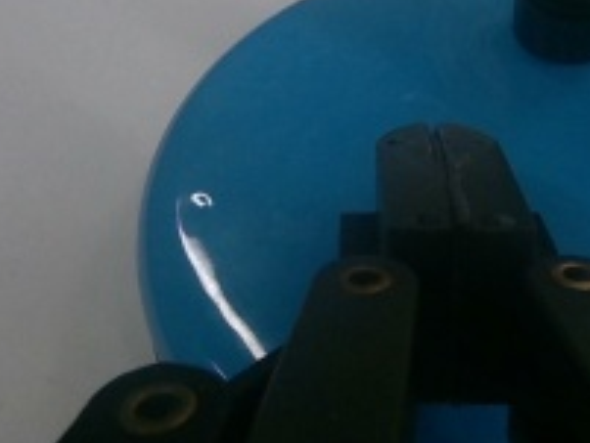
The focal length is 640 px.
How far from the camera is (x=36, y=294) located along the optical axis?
15.1cm

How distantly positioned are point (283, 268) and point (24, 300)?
6.9 centimetres

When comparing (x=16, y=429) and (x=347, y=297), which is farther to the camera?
(x=16, y=429)

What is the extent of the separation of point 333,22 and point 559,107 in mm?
55

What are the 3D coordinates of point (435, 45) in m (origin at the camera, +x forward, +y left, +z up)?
(0.135, -0.031, 0.038)

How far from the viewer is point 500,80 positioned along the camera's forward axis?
12.6 centimetres

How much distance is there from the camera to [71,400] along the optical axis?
135mm

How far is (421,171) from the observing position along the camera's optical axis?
9.1 centimetres

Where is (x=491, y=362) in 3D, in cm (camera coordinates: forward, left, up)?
(8.0, -2.5, -1.8)

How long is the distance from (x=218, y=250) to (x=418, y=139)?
4.1 centimetres

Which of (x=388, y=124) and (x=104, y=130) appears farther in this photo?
(x=104, y=130)

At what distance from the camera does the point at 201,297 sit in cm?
11.3

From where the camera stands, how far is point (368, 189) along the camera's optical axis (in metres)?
0.12

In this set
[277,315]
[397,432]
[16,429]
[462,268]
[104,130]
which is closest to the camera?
[397,432]

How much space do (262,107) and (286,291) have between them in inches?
1.70

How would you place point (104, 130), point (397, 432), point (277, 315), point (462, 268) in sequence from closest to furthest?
point (397, 432) < point (462, 268) < point (277, 315) < point (104, 130)

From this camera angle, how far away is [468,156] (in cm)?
9.3

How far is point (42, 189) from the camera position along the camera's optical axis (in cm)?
16.8

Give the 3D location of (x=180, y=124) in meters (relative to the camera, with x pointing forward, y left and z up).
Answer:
(0.136, 0.023, 0.020)

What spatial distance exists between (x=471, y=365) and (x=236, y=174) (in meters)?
0.06

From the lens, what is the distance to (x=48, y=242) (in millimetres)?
158

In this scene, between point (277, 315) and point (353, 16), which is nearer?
point (277, 315)

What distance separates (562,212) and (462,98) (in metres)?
0.03
